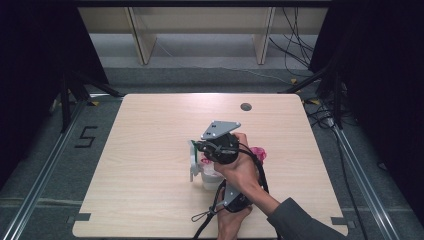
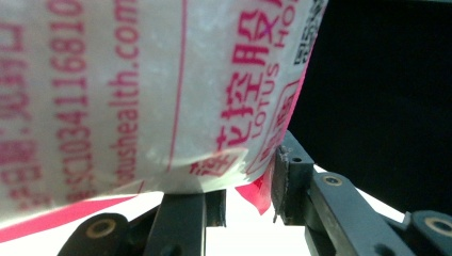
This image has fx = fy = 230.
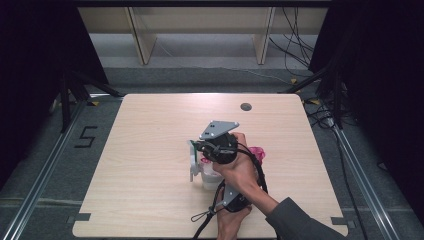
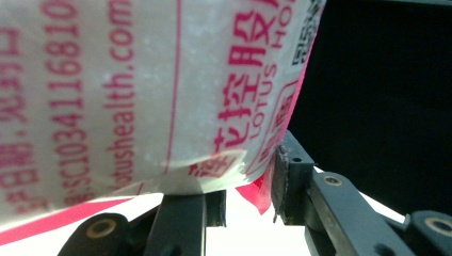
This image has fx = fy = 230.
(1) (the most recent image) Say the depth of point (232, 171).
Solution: The z-distance from the camera to point (232, 171) is 0.069 meters.
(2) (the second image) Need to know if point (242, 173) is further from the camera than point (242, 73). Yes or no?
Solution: yes
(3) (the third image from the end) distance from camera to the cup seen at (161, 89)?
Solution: The distance between the camera and the cup seen at (161, 89) comes out to 0.046 meters.
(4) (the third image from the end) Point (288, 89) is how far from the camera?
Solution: Measured from the camera, point (288, 89) is 0.061 meters away.
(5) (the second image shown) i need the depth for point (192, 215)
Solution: The estimated depth of point (192, 215) from the camera is 0.059 meters.
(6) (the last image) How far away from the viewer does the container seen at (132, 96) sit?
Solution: The container seen at (132, 96) is at a depth of 0.045 meters.
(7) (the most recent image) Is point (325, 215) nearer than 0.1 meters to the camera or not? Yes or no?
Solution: yes
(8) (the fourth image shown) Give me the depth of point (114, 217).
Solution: The distance between the lens and point (114, 217) is 0.060 meters.
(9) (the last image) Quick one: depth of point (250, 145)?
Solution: Point (250, 145) sits 0.066 meters from the camera.
